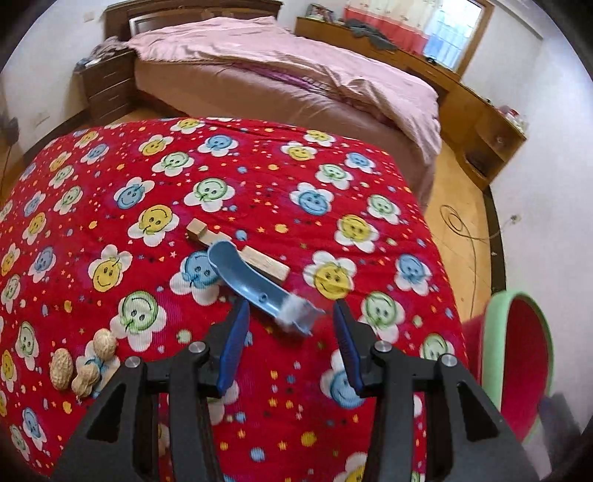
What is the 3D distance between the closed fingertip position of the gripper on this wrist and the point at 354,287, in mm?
50

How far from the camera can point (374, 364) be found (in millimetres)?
72

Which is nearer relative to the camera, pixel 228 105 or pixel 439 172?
pixel 228 105

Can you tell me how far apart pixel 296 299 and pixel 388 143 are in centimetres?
66.3

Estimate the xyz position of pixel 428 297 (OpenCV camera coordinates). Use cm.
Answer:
(11.0, 4.3, 16.0)

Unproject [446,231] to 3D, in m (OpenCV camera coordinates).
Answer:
(0.902, -0.079, 1.134)

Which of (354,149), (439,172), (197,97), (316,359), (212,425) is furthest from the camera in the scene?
(439,172)

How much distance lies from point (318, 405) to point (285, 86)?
87.6 cm

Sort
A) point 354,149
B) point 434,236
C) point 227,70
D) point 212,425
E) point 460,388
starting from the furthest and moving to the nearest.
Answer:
point 434,236 > point 227,70 > point 354,149 > point 212,425 > point 460,388

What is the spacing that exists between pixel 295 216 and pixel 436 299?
13.8 cm

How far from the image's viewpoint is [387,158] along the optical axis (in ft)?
0.905

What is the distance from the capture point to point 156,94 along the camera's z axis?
3.236 ft

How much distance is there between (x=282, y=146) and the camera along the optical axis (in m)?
0.232

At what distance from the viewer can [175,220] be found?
0.154 meters

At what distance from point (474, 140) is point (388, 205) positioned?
2.630 metres

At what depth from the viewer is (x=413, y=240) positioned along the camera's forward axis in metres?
0.193

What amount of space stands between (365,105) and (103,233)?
0.752m

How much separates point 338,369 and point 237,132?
0.812 ft

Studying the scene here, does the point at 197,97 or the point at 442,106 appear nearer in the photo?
the point at 197,97

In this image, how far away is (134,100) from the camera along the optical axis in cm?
110.9

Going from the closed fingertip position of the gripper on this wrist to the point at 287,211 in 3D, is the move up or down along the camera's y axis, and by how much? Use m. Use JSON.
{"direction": "up", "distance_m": 0.062}

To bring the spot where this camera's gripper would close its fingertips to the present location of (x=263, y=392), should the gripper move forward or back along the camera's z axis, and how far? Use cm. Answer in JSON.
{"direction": "back", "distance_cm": 2.4}

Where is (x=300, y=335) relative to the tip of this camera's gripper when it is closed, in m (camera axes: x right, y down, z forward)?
(0.004, 0.019, -0.001)

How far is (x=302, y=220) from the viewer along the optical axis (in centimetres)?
18.0

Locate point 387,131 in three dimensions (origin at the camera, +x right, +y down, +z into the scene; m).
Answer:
(0.289, -0.352, 0.602)

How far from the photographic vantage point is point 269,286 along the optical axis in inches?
5.12
